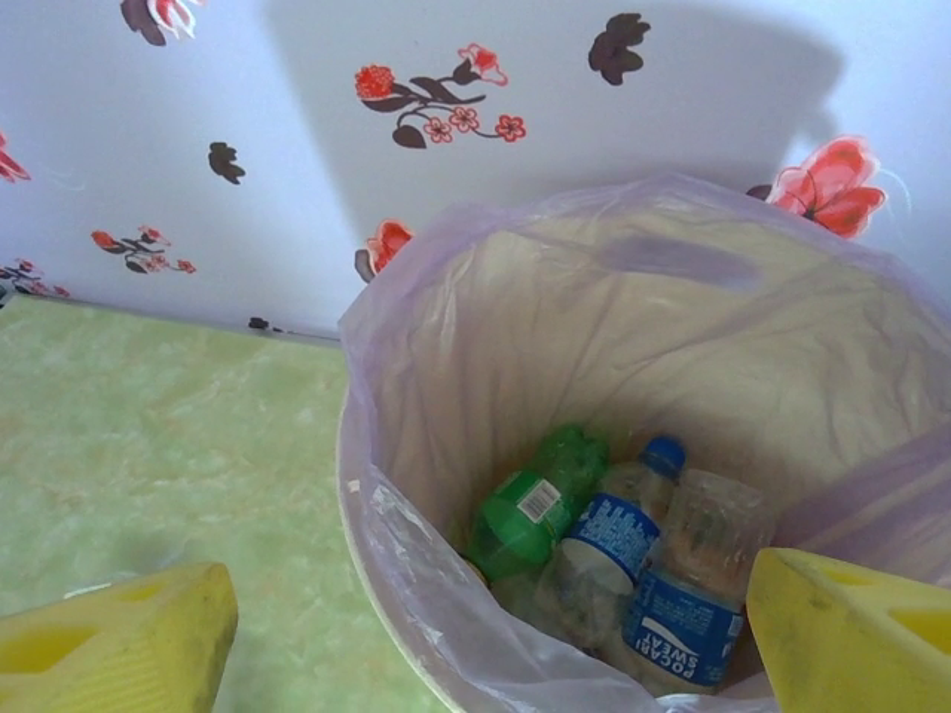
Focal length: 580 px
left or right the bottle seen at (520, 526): Right
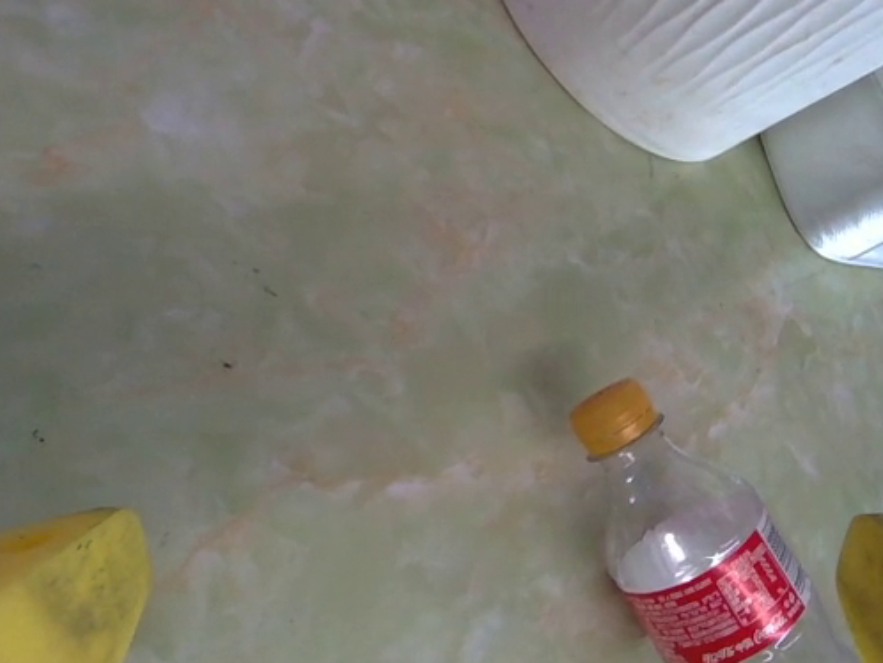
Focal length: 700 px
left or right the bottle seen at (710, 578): Right
